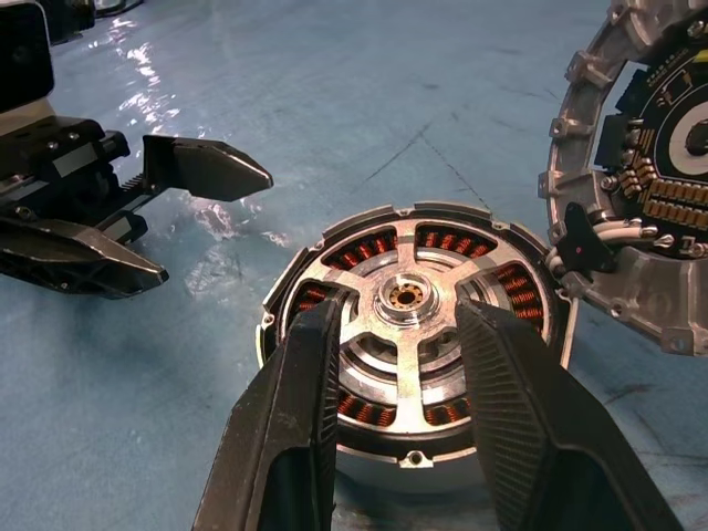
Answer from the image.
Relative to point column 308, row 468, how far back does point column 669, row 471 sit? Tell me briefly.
5.7 cm more distance.
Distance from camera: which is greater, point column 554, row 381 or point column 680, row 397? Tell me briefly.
It's point column 680, row 397.
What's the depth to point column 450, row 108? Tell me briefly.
Approximately 27.1 cm.
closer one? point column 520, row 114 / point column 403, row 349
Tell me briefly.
Point column 403, row 349 is in front.
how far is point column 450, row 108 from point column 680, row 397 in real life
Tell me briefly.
I'd say 20.1 cm.
